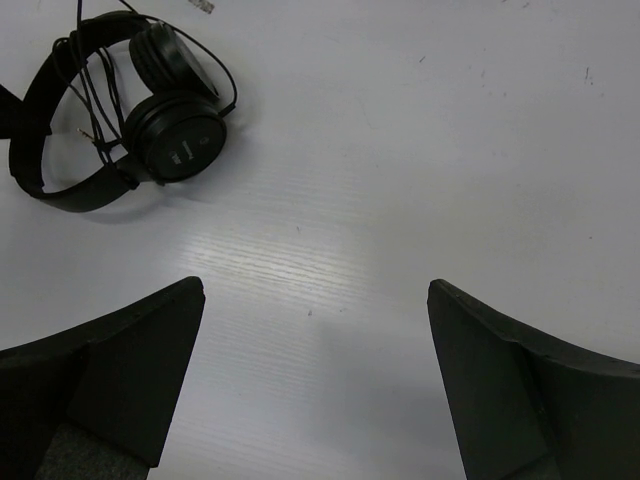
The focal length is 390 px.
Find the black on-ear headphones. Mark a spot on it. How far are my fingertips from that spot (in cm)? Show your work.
Where the fingertips would meet: at (313, 287), depth ≈ 14.9 cm
Black on-ear headphones: at (172, 135), depth ≈ 26.3 cm
Forward = object depth - fingertip depth = 26.3 - 14.9 = 11.4 cm
Right of the fingertips ≈ -9.9 cm
Down from the fingertips ≈ -8.7 cm
Straight-line distance = sqrt(forward^2 + right^2 + down^2) = sqrt(11.4^2 + (-9.9)^2 + (-8.7)^2) = 17.4 cm
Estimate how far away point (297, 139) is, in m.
0.30
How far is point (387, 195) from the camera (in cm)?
28.3
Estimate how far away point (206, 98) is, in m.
0.28
